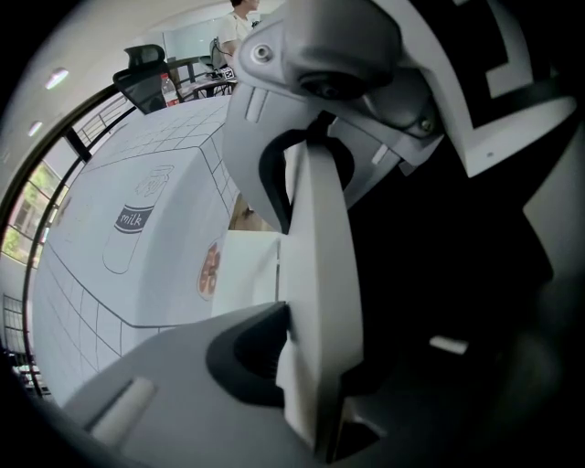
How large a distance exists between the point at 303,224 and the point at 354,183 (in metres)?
0.043

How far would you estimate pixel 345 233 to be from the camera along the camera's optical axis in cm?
7.7

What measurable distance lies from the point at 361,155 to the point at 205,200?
0.994 feet

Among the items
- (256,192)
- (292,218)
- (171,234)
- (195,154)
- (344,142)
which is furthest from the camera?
(195,154)

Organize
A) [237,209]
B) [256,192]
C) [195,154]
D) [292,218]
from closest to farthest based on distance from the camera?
[256,192], [292,218], [195,154], [237,209]

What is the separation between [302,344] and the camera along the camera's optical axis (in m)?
0.073

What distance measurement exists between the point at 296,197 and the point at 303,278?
0.193ft

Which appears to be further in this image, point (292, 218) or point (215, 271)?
point (215, 271)

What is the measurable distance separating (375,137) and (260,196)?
0.247 ft

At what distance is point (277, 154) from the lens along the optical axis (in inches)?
2.68

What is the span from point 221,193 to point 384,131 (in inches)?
14.99

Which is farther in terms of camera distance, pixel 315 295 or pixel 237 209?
pixel 237 209

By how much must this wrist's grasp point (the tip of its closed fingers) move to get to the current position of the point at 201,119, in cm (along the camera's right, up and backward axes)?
(-26.5, 36.8, -15.7)

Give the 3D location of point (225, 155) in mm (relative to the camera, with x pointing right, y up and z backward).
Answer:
(-38, 42, -64)

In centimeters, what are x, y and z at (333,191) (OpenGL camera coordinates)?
(2.4, 2.8, -8.5)

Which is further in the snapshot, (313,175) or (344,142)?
(313,175)

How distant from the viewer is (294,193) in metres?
0.107

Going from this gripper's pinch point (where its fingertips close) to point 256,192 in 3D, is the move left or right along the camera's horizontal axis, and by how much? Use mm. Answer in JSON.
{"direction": "left", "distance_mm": 33}

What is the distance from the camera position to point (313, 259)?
7.1cm

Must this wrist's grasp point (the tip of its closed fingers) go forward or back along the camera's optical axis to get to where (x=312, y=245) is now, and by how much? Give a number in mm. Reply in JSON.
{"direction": "back", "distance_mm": 34}

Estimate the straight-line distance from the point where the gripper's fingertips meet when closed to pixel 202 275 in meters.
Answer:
0.263

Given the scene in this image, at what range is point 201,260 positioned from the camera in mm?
259

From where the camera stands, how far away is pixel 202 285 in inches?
10.25

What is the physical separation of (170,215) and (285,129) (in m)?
0.211

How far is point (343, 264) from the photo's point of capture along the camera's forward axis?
6.9 cm

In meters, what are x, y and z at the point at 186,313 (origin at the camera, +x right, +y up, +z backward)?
(-0.198, -0.146, -0.191)

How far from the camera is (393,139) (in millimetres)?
53
